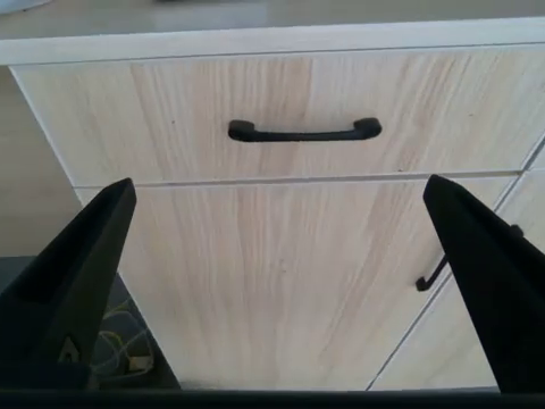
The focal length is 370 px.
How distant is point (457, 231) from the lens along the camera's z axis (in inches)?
4.22

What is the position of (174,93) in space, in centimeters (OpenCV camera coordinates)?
(-8.1, -9.1, 30.1)

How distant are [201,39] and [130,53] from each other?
5.4cm

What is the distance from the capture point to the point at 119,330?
3.595ft

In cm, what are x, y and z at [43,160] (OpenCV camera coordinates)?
(-60.3, -11.5, 94.3)

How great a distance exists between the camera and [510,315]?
0.275 ft

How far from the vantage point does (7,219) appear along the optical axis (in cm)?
111.0

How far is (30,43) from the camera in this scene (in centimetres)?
25.7

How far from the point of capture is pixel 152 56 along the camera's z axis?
10.71 inches

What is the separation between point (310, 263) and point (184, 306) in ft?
0.73

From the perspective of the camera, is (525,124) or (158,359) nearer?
(525,124)

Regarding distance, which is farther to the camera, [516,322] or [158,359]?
[158,359]

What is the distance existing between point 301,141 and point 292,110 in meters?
0.03

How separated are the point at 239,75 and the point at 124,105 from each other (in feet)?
0.33

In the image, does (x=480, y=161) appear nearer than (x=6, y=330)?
No

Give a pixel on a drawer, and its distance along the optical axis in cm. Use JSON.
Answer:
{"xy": [302, 131], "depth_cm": 34.8}

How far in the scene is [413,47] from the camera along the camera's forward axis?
29.1cm

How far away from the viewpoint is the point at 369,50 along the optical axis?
0.948 ft
